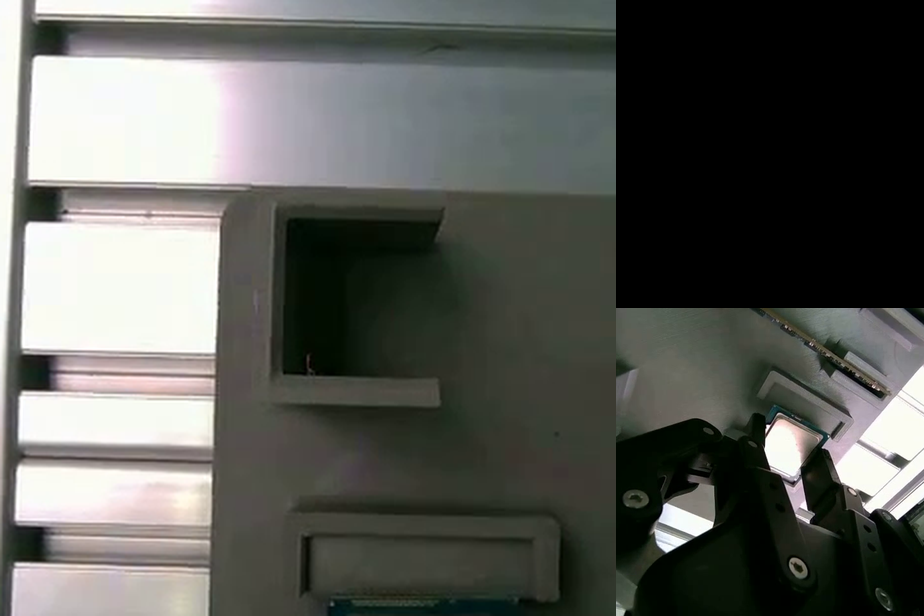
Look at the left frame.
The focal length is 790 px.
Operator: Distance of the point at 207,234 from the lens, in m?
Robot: Roughly 0.189m from the viewpoint.
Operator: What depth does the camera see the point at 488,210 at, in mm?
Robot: Looks like 177mm.
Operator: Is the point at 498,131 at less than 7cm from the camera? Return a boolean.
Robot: False
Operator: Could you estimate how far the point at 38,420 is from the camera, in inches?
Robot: Maybe 7.5in.
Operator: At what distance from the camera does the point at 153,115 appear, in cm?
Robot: Estimated at 19.2cm.
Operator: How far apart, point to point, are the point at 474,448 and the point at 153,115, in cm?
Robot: 10.8cm or so.
